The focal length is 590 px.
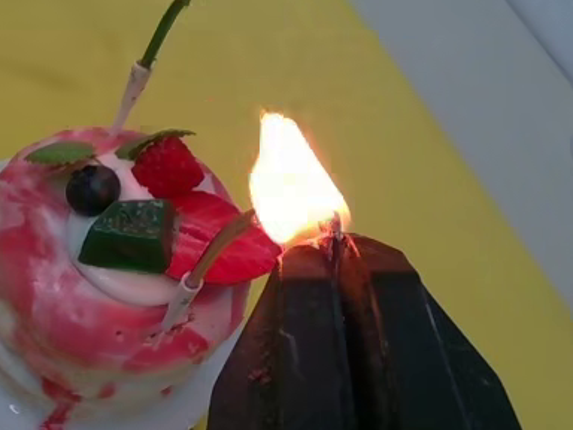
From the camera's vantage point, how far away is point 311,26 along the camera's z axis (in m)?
0.38

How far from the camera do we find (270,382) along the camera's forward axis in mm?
65

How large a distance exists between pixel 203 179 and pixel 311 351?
11.8 centimetres

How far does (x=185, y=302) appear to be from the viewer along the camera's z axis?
0.504 ft

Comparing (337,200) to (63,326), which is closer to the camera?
(337,200)

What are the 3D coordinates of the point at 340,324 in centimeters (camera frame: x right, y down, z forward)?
(0.6, 1.3, 7.1)

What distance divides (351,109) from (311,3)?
0.297 ft

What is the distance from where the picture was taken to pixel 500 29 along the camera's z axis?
1.860ft

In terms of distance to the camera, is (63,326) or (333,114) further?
(333,114)

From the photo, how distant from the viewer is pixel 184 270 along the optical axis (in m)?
0.16

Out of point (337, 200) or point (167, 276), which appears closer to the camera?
point (337, 200)

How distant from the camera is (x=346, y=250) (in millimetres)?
89

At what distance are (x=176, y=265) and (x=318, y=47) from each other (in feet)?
0.84

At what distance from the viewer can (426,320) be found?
0.07 m

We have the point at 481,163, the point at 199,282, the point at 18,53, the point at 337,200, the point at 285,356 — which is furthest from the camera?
the point at 481,163

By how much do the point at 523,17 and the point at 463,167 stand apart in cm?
31.8

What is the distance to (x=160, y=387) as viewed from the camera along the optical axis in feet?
0.58

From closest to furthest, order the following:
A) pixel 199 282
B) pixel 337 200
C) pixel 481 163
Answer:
pixel 337 200
pixel 199 282
pixel 481 163

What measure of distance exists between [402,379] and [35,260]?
4.70 inches

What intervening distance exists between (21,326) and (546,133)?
1.544ft

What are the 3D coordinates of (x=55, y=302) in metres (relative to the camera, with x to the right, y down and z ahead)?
(-0.060, 0.023, 0.151)

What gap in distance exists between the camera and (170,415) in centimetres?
20.2

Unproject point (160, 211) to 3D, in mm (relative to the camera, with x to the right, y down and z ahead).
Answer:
(-34, -1, 156)
